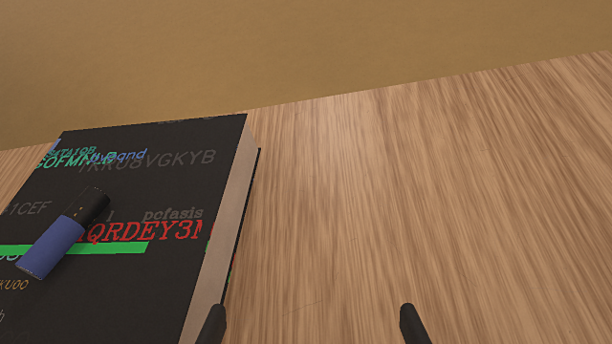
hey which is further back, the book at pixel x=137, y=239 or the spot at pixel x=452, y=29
the spot at pixel x=452, y=29
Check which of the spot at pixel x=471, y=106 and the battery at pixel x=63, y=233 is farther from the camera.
the spot at pixel x=471, y=106
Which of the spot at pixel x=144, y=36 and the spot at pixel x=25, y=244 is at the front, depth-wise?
the spot at pixel x=25, y=244
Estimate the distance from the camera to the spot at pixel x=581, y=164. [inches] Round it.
8 inches
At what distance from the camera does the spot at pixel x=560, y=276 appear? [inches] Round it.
7 inches
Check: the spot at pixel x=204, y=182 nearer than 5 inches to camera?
no
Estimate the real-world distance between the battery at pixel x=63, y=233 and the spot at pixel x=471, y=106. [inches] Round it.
10 inches
